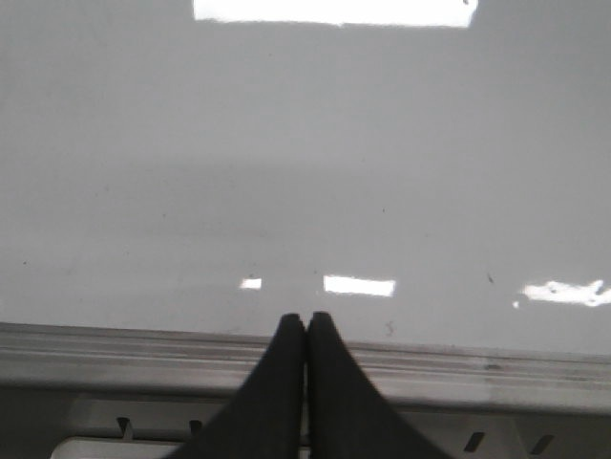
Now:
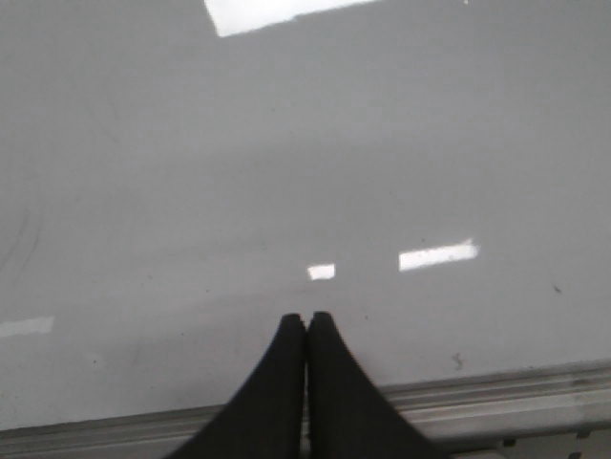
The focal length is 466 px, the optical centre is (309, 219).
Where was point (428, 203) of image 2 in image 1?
[395, 178]
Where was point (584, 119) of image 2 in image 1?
[543, 136]
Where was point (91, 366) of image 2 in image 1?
[20, 265]
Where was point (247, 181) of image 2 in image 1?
[230, 117]
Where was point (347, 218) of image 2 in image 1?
[318, 175]
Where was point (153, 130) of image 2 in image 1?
[145, 43]
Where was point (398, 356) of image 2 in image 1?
[337, 313]
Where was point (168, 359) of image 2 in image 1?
[107, 274]
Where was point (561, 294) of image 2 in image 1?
[493, 285]
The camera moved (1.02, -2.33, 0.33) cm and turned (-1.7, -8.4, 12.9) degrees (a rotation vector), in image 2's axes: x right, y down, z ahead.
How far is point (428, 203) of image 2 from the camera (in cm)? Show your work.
In image 1: (395, 178)
Lens distortion: small
Corrected for the turn = (395, 178) rotated by (1.7, 8.4, -12.9) degrees = (454, 135)
Disparity in y = 135 - 203 = -68 px
Pixels from centre = 135 - 219 = -84 px
Depth = (focal length * move down - pixels from centre * move ahead) / disparity = (466 * (-2.33) - (-84) * 0.33) / (-68) = (-1085.78 - (-27.72)) / (-68) = -1058.06 / (-68) = 15.6 cm
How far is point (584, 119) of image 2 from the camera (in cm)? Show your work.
In image 1: (543, 136)
Lens distortion: small
Corrected for the turn = (543, 136) rotated by (1.7, 8.4, -12.9) degrees = (608, 50)
Disparity in y = 50 - 119 = -69 px
Pixels from centre = 50 - 219 = -169 px
Depth = (focal length * move down - pixels from centre * move ahead) / disparity = (466 * (-2.33) - (-169) * 0.33) / (-69) = (-1085.78 - (-55.77)) / (-69) = -1030.01 / (-69) = 14.9 cm
